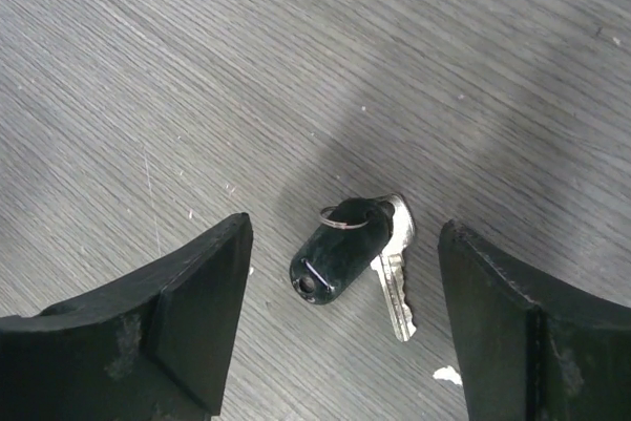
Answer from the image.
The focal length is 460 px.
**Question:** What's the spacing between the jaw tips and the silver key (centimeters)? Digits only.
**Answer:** 2.2

